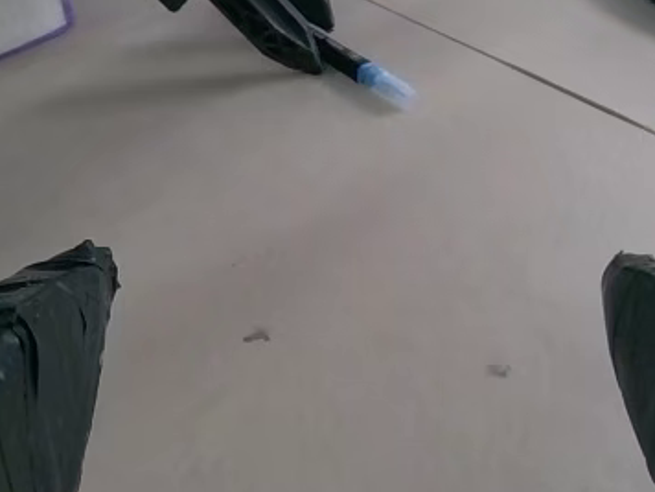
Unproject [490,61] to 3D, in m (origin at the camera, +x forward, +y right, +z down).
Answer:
(0.353, 0.079, -0.089)

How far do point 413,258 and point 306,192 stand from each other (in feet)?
0.17

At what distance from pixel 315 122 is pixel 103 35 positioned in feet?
0.45

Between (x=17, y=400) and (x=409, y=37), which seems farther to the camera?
(x=409, y=37)

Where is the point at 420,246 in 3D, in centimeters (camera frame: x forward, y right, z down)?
(25.6, 3.2, 0.0)

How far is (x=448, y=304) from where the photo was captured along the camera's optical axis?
237 millimetres

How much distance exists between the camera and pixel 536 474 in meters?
0.19

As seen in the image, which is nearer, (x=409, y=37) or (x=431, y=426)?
(x=431, y=426)

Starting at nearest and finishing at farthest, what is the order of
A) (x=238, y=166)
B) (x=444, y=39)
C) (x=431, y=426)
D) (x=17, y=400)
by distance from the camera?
(x=17, y=400), (x=431, y=426), (x=238, y=166), (x=444, y=39)

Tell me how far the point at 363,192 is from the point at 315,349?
0.08m

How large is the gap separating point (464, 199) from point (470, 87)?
0.270ft

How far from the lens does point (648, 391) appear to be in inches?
3.55

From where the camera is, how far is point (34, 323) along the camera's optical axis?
72 mm

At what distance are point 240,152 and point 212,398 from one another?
0.12m

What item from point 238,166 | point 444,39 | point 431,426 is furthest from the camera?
point 444,39

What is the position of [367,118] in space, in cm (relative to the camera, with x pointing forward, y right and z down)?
(31.5, 1.7, -5.5)

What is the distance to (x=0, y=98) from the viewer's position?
0.32m

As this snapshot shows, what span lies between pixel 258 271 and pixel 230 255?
0.50 inches

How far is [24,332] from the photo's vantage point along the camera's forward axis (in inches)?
2.77

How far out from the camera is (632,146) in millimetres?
303

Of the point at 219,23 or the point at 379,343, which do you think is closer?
the point at 379,343

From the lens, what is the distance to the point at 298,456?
0.20 meters

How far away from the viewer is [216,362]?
0.711 feet
